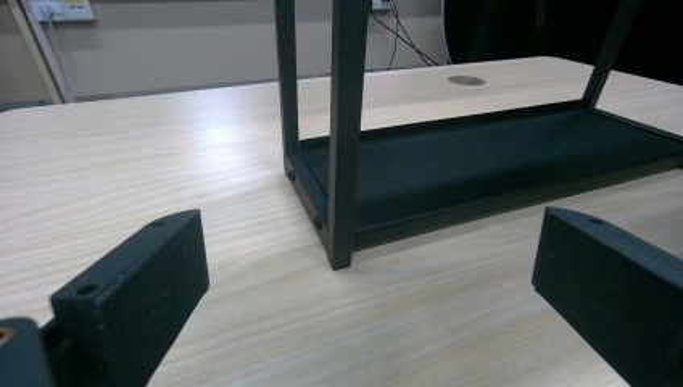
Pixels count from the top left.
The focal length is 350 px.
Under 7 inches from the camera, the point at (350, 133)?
Yes
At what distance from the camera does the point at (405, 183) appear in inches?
Around 6.8 inches
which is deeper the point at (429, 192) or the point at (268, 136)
The point at (268, 136)
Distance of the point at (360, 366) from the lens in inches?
Around 4.0 inches
